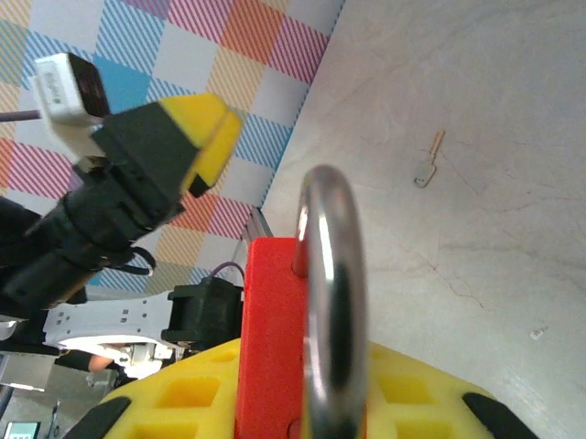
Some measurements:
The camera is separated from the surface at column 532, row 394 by 20 cm.
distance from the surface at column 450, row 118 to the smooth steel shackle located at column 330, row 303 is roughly 32 cm
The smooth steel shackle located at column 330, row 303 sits 5 cm from the camera.
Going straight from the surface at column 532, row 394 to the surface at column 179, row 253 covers 66 cm.
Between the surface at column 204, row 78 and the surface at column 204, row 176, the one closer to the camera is the surface at column 204, row 176.
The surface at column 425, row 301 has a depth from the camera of 29 cm.
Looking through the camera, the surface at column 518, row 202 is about 24 cm away.
